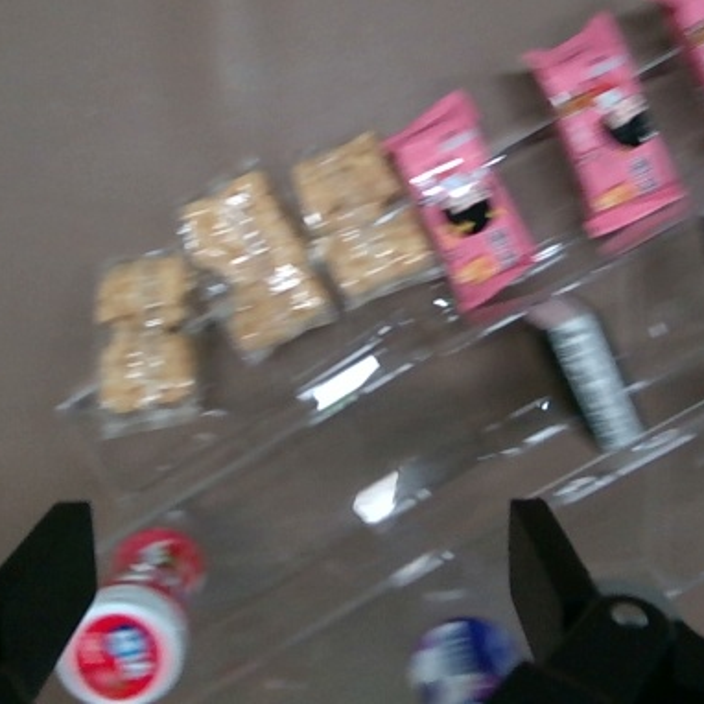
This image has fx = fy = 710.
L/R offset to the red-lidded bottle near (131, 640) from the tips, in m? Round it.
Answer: left by 0.10 m
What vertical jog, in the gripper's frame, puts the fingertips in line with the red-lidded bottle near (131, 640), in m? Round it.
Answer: down by 0.15 m
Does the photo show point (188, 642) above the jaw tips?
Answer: no
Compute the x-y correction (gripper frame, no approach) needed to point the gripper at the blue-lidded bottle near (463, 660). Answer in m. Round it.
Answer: right by 0.06 m and down by 0.15 m
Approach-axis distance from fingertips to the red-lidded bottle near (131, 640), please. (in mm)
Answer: about 163 mm
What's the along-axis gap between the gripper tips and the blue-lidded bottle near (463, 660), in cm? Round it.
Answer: about 15 cm
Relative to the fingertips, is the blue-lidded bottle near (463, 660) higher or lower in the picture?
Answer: lower
